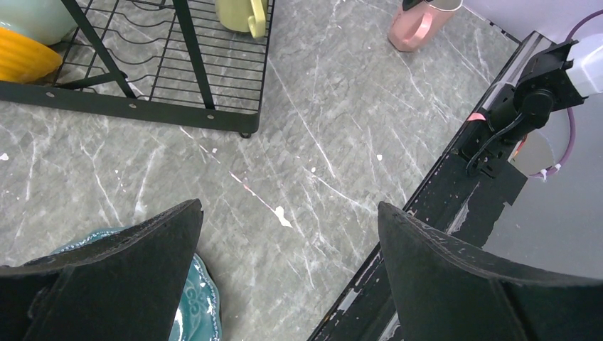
If you were moving the teal plate located at (198,326) instead, would you move it left or right, as the camera sees it, to put it dead centre? right
Which half of the picture (right or left) would you mask so that the part of the teal plate located at (198,326) stays visible? right
